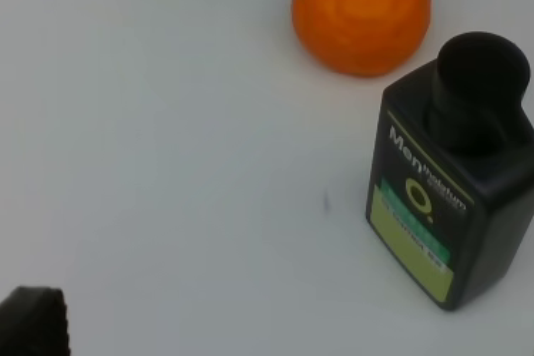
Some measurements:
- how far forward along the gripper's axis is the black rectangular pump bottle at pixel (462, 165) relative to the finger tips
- 0.178 m
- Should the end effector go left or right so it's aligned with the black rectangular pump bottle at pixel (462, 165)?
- right
